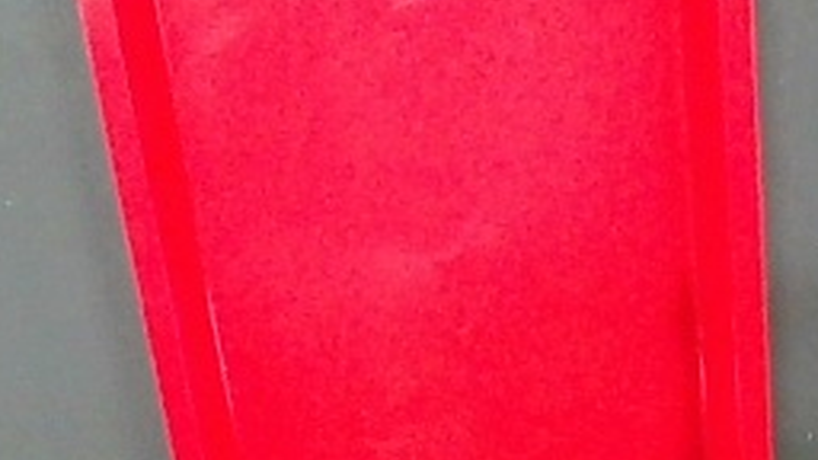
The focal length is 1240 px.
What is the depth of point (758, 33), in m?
0.52
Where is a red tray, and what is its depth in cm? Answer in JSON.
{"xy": [442, 234], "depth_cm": 54.2}
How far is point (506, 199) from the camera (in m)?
0.54
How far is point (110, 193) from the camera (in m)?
0.54
